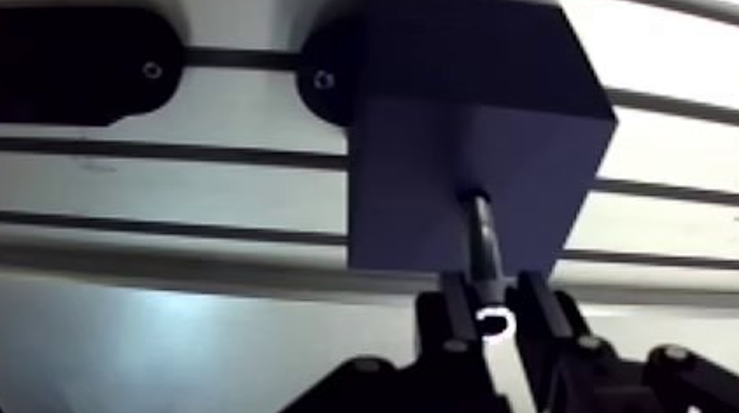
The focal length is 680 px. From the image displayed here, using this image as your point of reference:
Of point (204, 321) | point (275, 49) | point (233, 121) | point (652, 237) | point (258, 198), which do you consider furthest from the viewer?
point (204, 321)

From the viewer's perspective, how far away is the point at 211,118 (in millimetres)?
273

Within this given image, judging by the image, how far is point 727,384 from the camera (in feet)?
0.385

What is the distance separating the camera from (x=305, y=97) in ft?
0.832

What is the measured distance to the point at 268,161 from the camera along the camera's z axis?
0.962ft

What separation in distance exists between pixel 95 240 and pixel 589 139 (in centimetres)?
24.8

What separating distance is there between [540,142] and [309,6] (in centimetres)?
10.1

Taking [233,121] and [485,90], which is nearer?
[485,90]

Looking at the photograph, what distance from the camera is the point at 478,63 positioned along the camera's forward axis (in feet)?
0.658

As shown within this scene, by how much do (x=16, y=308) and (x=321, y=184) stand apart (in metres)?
0.200

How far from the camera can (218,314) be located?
1.147ft

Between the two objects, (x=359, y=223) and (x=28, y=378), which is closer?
(x=359, y=223)

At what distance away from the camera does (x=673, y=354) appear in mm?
128

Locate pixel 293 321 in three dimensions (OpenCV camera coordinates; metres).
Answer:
(-0.041, 0.061, 0.355)

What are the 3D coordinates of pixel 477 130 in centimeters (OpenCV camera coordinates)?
(3.1, -2.2, 19.1)

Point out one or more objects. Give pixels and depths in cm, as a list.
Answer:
- round mounting ear (321, 77): 24.8 cm
- bolt (482, 238): 19.1 cm
- block (459, 70): 19.7 cm

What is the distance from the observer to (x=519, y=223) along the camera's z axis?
218mm
